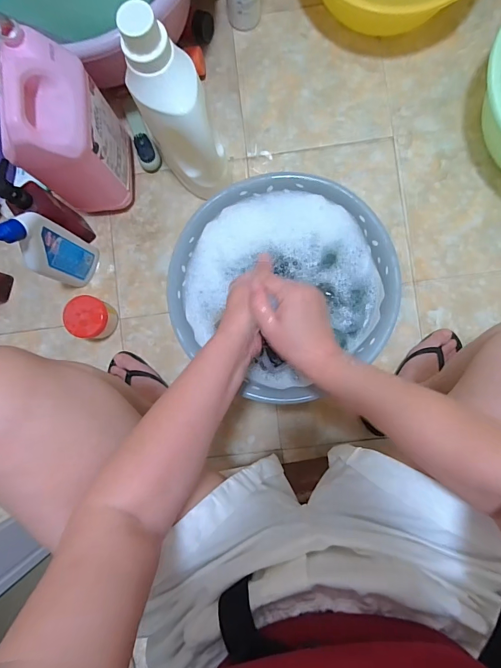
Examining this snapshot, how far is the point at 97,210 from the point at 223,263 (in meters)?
0.315

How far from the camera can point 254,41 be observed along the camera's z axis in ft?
2.211

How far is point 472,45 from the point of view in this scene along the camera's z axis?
656mm

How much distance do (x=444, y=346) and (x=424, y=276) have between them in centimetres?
13.4

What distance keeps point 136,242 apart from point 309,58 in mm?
466

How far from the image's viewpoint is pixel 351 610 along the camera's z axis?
0.295 meters

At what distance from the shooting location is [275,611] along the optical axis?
0.985 feet

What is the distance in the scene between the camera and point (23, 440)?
0.942 ft

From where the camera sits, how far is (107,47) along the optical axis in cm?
53.3

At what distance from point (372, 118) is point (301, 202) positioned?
1.059ft

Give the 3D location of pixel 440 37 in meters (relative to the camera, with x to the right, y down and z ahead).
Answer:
(0.345, -0.538, 0.664)

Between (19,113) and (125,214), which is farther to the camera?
(125,214)

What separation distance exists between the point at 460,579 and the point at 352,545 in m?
0.093

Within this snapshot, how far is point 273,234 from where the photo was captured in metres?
0.489

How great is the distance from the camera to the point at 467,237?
25.88 inches

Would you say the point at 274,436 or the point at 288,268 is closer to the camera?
the point at 288,268

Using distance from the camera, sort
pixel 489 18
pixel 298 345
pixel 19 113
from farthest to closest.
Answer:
pixel 489 18 → pixel 19 113 → pixel 298 345

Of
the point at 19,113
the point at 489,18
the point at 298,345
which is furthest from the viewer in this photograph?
the point at 489,18

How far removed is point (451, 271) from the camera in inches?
25.94

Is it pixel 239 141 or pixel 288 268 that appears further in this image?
pixel 239 141

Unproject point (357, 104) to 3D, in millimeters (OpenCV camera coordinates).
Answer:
(194, -413, 661)

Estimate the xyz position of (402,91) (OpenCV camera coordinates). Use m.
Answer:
(0.273, -0.433, 0.655)

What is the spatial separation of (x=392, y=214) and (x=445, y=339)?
0.250 metres
